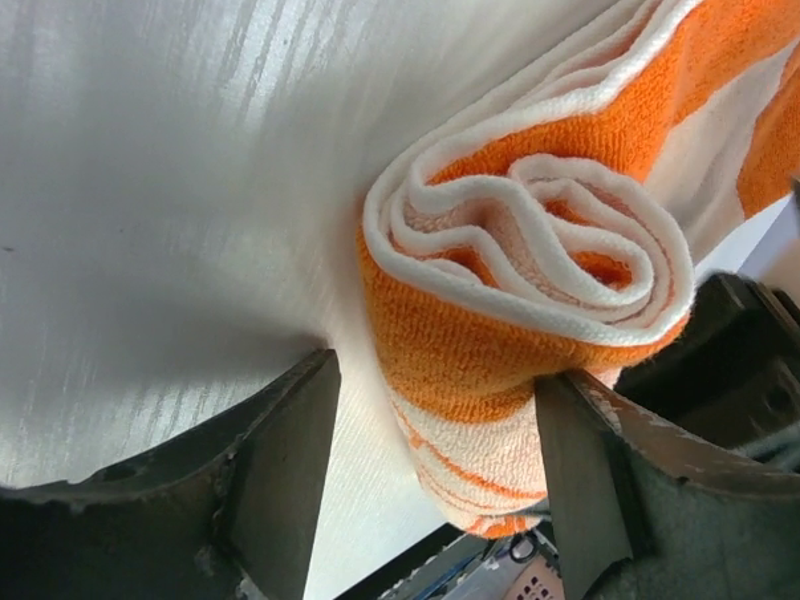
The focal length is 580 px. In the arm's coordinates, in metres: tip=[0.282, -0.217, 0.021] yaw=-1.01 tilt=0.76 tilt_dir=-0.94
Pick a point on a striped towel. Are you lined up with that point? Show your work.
Striped towel: at (604, 109)
Where the gripper would land, going straight down: (431, 354)
Gap right in the picture ≈ 0.050 m
Gap up in the picture ≈ 0.054 m
Picture right, in the arm's axes = (cos(yaw), sin(yaw)) = (cos(-1.01), sin(-1.01)) = (0.532, -0.847)
Picture up, in the arm's axes = (-sin(yaw), cos(yaw)) = (0.847, 0.532)
Move = gap right * picture right + gap up * picture up = 0.050 * (0.532, -0.847) + 0.054 * (0.847, 0.532) = (0.072, -0.014) m
Goal = tip + move = (0.282, -0.217) + (0.072, -0.014) = (0.354, -0.231) m
Distance to move = sqrt(0.072^2 + (-0.014)^2) = 0.073 m
Lined up (within 0.02 m)? 0.073 >= 0.02, so no
